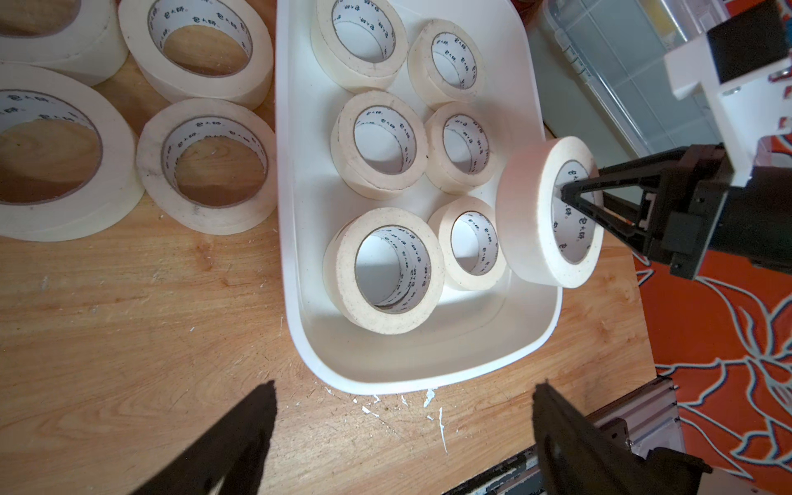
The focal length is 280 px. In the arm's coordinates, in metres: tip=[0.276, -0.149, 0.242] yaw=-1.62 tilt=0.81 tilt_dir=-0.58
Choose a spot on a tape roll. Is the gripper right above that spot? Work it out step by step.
Tape roll: pixel (196, 119)
Spot straight below the gripper: (317, 344)
Error right in the image ≈ -0.106 m
Error up in the image ≈ 0.179 m
Image right, in the arm's axes = (cos(yaw), sin(yaw)) = (cos(-1.62), sin(-1.62)) = (-0.049, -0.999)
Image up, in the arm's axes = (-sin(yaw), cos(yaw)) = (0.999, -0.049)
Move = error right × image right + error up × image up = -0.106 × (-0.049, -0.999) + 0.179 × (0.999, -0.049) = (0.184, 0.097) m
New position = tip + move = (0.276, -0.149) + (0.184, 0.097) = (0.460, -0.052) m
Length of the move = √(0.184² + 0.097²) = 0.208 m
Lined up (within 0.02 m)? 0.208 ≥ 0.02, so no
